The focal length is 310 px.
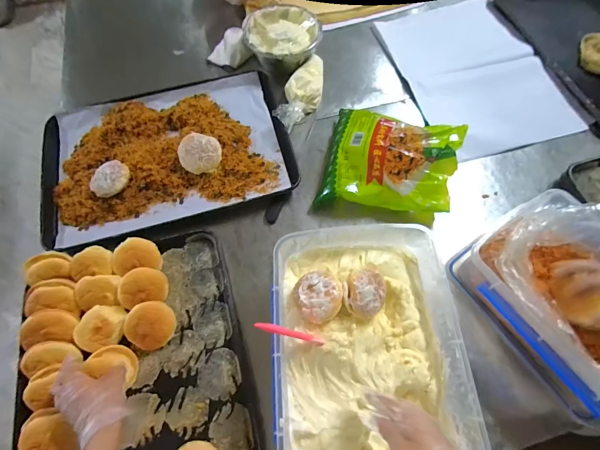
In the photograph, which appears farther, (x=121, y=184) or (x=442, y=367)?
(x=121, y=184)

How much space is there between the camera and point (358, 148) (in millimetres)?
681

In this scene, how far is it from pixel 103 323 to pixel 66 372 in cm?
9.5

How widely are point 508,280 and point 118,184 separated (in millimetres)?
820

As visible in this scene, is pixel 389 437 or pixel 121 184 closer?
pixel 389 437

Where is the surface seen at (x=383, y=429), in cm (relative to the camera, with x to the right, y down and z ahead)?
(10.8, 26.5, 40.6)

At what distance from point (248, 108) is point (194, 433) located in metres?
0.74

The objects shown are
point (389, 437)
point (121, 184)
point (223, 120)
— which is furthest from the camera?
point (223, 120)

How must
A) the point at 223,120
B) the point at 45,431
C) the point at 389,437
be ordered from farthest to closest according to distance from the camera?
the point at 223,120 > the point at 45,431 > the point at 389,437

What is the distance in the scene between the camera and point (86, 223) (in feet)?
2.37

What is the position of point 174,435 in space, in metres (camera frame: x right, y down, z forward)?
(-0.224, 0.374, 0.559)

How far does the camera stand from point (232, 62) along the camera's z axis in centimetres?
89.1

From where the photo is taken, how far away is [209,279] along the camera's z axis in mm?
666

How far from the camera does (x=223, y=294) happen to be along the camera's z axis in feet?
2.11

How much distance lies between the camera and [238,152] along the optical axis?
76.6 centimetres

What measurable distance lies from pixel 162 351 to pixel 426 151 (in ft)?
2.20

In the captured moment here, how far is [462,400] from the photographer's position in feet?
1.55

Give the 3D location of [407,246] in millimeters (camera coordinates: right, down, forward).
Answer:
(215, 42, 621)

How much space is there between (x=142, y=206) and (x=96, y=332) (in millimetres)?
288

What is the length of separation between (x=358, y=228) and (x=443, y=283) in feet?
0.57

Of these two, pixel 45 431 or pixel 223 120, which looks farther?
pixel 223 120

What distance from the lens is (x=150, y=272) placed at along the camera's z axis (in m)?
0.61

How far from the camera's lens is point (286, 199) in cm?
74.5
